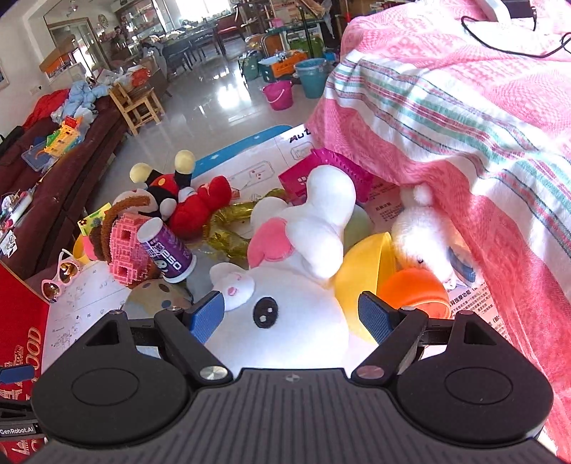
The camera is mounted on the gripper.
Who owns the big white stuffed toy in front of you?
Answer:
I can't tell who owns it from what I see.
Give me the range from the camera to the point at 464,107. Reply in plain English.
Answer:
The point at 464,107 sits about 13.4 cm away.
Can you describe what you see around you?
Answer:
My black gripper is in front of a pile of soft toys and other colourful items, including a large white plush with a dark eye. A pink patterned cloth hangs on the right, and a dark sofa with things on it is on the left. Behind the pile, a grey floor stretches back towards some furniture and buckets.
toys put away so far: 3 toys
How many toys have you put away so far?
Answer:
3 toys
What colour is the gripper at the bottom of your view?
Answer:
The gripper is black.
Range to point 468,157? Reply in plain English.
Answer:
13.4 cm, roughly.
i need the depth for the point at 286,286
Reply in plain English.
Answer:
It's 19.2 cm away.
